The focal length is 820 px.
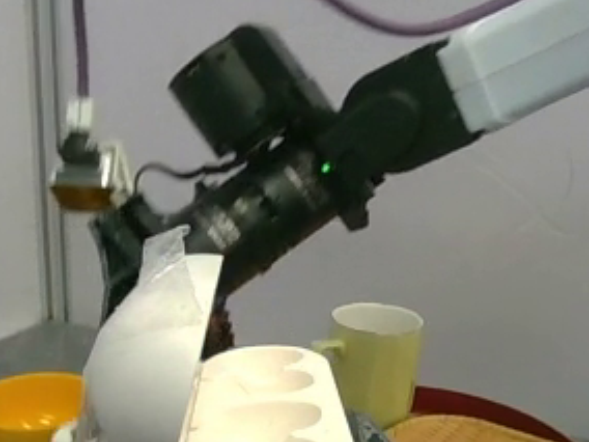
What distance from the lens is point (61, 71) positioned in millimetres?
1001

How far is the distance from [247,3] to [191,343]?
32.14 inches

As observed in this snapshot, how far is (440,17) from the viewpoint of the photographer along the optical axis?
2.667ft

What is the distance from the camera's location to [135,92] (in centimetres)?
96.8

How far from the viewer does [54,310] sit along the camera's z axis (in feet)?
3.473

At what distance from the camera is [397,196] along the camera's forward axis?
85.4 centimetres

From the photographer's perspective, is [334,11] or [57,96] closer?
[334,11]

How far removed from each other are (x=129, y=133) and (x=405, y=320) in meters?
0.429

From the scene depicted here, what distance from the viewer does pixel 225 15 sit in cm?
90.7

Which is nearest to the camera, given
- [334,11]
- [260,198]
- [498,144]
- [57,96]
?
[260,198]

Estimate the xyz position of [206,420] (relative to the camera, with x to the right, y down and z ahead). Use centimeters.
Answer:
(-1.3, 2.8, 11.3)

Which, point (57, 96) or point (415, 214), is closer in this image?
point (415, 214)

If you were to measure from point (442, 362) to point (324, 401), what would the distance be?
2.518 feet

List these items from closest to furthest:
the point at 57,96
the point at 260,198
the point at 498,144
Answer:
the point at 260,198
the point at 498,144
the point at 57,96

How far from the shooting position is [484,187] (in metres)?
0.817

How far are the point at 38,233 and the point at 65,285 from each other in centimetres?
7.6

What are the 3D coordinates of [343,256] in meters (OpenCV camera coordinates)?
(0.053, 0.040, 0.889)

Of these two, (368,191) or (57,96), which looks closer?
(368,191)

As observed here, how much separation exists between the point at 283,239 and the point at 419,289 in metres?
0.421

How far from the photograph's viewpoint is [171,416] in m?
0.108

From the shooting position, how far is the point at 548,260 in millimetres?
802

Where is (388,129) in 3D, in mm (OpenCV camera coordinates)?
(50, -47, 442)

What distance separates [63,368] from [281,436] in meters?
0.808
